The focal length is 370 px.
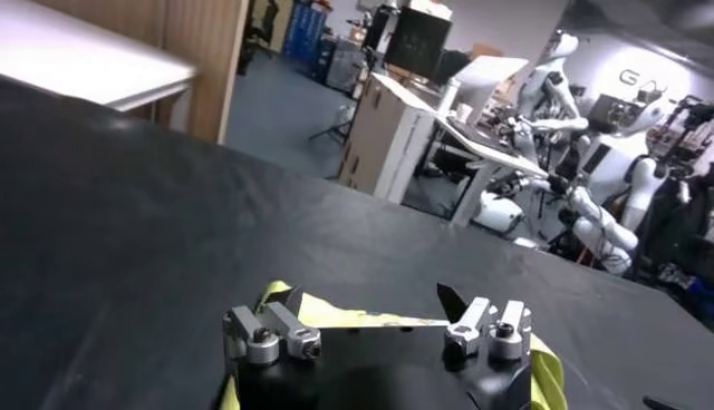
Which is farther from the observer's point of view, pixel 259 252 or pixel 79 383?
pixel 259 252

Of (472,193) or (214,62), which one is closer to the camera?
(214,62)

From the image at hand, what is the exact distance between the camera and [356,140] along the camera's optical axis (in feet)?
5.67

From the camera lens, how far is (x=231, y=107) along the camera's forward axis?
11.070 feet

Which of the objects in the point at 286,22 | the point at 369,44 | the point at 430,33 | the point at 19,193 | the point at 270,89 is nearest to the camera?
the point at 19,193

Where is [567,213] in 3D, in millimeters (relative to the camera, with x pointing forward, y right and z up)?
(2038, 1175, -15)

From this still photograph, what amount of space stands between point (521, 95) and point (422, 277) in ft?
8.92

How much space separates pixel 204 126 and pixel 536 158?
236.1 cm

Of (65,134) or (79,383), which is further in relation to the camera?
(65,134)

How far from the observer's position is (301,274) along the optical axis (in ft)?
1.32

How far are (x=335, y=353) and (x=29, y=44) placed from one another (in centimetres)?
95.5

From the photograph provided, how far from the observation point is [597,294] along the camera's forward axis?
2.069 feet

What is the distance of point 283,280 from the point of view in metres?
0.38

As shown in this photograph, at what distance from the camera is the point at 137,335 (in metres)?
0.27

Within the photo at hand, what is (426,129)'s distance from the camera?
1.23 m

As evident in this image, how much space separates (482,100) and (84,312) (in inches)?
95.52

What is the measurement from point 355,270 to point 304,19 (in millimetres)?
7068

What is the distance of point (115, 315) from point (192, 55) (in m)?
1.07

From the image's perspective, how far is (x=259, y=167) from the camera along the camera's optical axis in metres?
0.60

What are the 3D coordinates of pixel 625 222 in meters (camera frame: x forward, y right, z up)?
(1.732, 1.278, -0.055)

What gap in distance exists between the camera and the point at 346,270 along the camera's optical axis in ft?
1.44

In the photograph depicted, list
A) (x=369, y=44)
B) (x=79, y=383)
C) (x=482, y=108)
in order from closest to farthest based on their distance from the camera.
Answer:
1. (x=79, y=383)
2. (x=482, y=108)
3. (x=369, y=44)

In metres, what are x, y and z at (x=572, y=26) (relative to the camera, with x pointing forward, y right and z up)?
(5.927, 3.520, 3.002)
